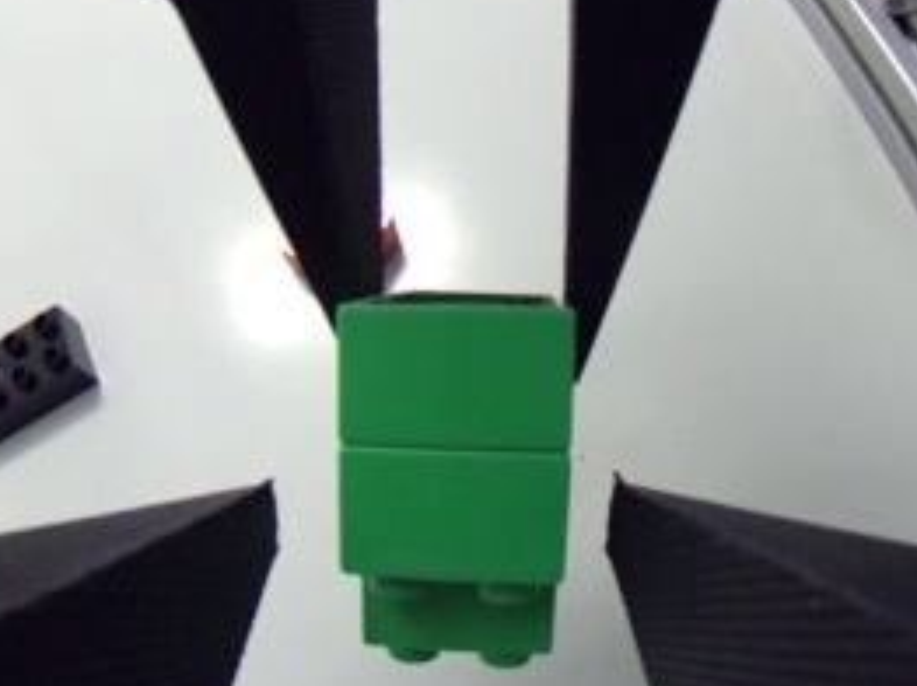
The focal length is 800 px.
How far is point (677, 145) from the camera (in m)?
0.314
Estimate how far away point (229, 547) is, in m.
0.093
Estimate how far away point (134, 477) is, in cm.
28.0
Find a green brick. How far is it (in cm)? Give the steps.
Location: (453, 358)
Endpoints: (341, 372), (572, 372)
Apparent size = 572 - 341 = 231 px
True size ~ 2.9 cm
Depth = focal length * true size / apparent size = 800 * 2.9 / 231 = 10.0 cm
